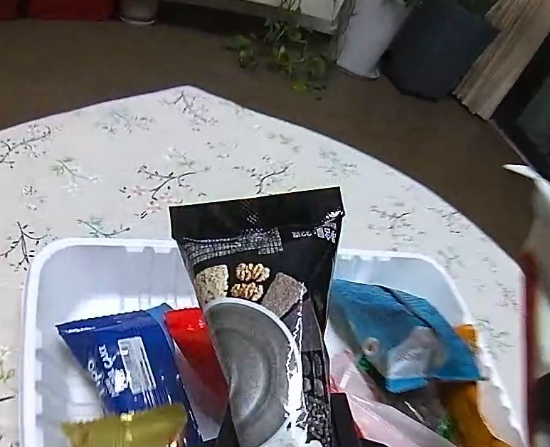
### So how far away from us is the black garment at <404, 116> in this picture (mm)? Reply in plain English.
There isn't a black garment in this view.

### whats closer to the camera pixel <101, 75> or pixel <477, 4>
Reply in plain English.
Between pixel <101, 75> and pixel <477, 4>, the one more in the foreground is pixel <101, 75>.

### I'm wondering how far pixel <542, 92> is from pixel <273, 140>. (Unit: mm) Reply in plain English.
The straight-line distance between pixel <273, 140> and pixel <542, 92> is 2629 mm.

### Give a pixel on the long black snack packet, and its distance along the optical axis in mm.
<279, 353>, 103 mm

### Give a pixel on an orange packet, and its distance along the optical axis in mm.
<486, 445>, 225 mm

